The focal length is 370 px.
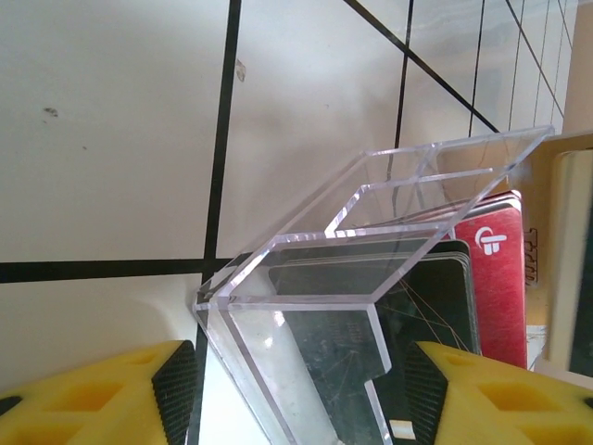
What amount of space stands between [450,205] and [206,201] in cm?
6.8

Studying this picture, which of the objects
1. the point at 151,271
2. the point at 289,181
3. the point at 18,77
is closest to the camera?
the point at 18,77

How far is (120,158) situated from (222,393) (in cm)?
7.4

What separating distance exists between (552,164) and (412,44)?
0.298 feet

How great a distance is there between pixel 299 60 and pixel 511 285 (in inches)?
3.96

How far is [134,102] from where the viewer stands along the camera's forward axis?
84 mm

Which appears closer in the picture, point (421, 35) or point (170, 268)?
point (170, 268)

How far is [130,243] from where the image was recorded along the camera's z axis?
0.09m

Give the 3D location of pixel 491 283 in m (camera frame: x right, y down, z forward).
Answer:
(0.063, 0.019, 0.116)

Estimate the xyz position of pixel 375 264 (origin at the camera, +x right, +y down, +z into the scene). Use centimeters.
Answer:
(2.0, 1.0, 9.0)

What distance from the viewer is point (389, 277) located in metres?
0.08

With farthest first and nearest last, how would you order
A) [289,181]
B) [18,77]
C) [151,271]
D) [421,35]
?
[421,35], [289,181], [151,271], [18,77]

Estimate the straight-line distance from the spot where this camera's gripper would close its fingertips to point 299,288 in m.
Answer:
0.02

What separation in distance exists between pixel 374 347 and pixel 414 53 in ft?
0.50

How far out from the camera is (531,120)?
1.259 feet

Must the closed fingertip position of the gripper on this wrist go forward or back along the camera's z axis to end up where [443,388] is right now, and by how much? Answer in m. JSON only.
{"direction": "back", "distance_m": 0.023}

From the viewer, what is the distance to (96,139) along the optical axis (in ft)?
0.26

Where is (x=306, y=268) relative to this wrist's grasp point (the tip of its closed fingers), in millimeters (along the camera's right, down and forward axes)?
(2, -22, 7)

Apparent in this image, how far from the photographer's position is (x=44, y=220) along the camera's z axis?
0.07 meters

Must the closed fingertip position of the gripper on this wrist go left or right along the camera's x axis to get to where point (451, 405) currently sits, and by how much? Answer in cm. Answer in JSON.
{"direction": "right", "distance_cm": 2.7}

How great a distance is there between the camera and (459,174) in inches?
4.58

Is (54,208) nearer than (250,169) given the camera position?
Yes

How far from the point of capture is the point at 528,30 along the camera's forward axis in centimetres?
34.0

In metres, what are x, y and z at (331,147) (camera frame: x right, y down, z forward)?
(0.014, -0.029, 0.138)

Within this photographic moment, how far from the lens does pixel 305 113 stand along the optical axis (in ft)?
0.41

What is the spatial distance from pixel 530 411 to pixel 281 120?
0.319 ft

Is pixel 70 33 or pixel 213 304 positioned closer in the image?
pixel 70 33
